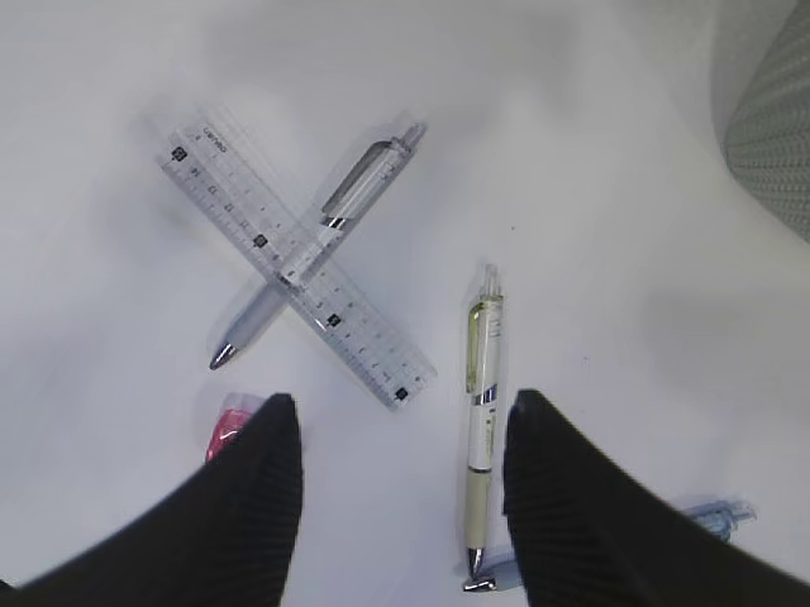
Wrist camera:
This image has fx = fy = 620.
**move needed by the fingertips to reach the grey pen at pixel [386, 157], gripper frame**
Left 0.3 cm / up 0.6 cm / forward 18.6 cm.

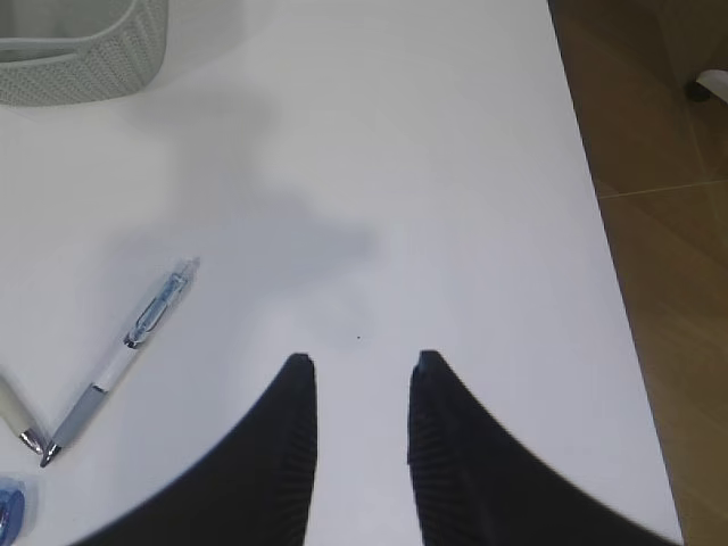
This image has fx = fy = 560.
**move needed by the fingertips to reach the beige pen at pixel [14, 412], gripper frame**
Left 20.7 cm / down 15.7 cm / forward 17.6 cm.

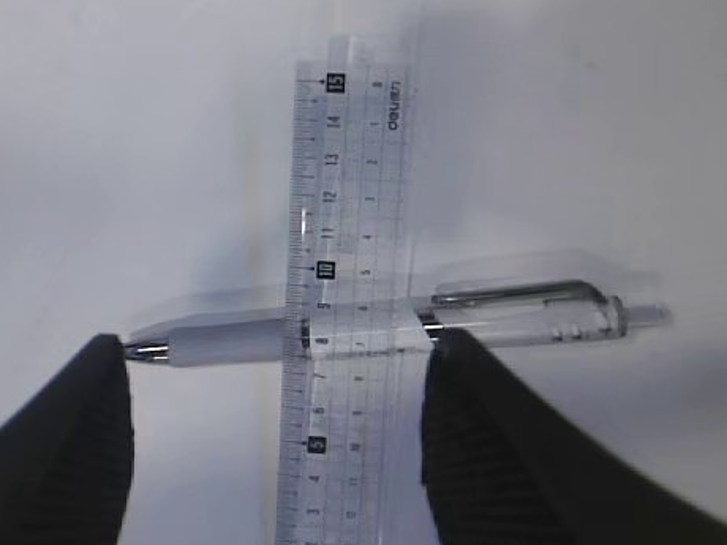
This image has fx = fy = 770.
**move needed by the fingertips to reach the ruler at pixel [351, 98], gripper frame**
Right 2.2 cm / up 1.2 cm / forward 9.3 cm.

